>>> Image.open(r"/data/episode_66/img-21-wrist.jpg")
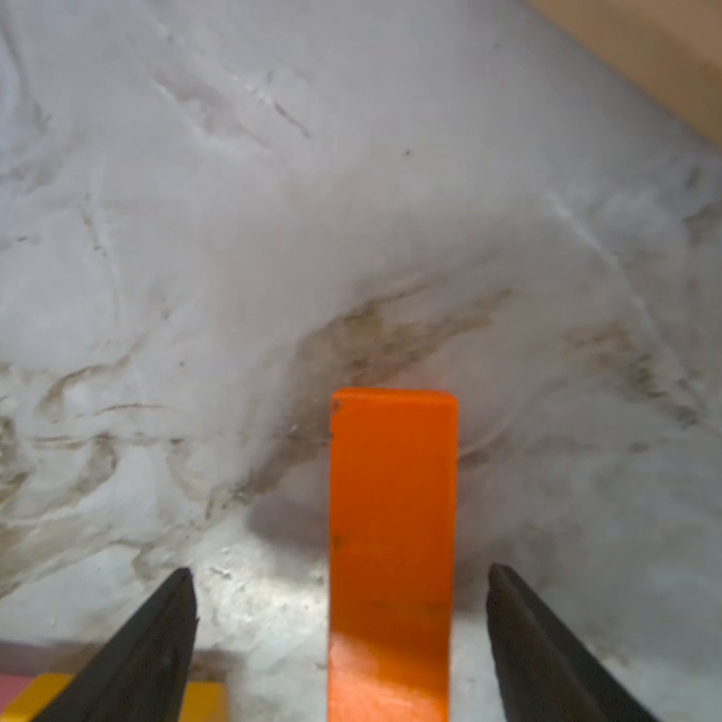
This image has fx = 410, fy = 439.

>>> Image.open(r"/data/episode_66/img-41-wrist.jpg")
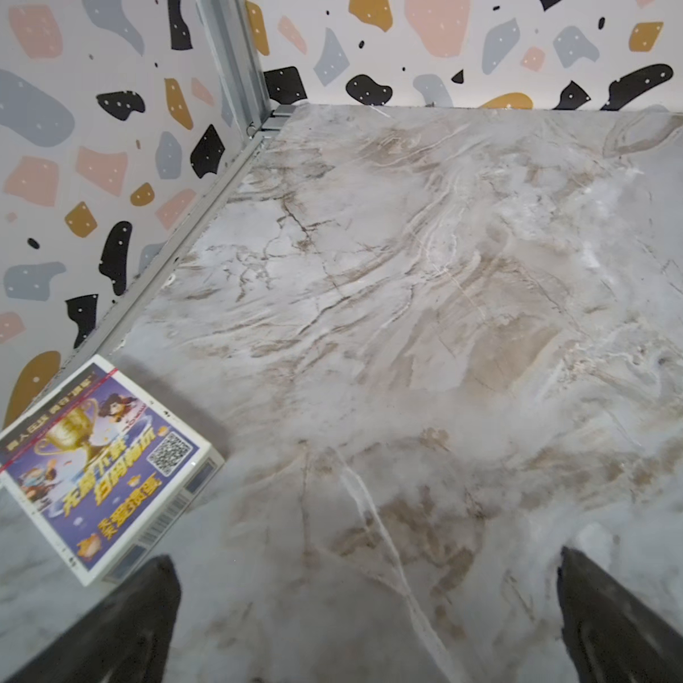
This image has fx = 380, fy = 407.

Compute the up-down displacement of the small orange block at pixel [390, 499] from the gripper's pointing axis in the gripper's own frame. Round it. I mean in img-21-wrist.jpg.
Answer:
0.02 m up
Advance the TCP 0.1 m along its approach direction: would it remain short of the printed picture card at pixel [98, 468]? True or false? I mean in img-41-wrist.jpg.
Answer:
false
